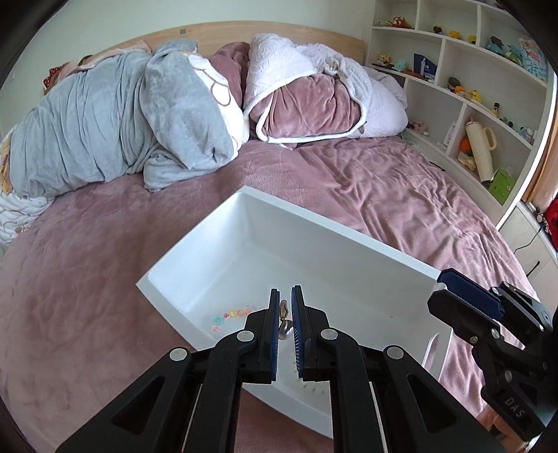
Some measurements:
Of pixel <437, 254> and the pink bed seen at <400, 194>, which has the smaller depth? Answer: pixel <437, 254>
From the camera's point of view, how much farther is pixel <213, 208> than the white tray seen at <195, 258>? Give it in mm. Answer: 148 millimetres
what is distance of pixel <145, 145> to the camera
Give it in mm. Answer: 435 millimetres
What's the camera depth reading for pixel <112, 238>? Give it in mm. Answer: 352 millimetres
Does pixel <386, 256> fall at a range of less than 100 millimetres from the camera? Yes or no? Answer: no
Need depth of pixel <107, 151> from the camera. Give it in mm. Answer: 433 millimetres
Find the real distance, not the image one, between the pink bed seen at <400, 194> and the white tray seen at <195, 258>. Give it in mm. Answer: 559 millimetres
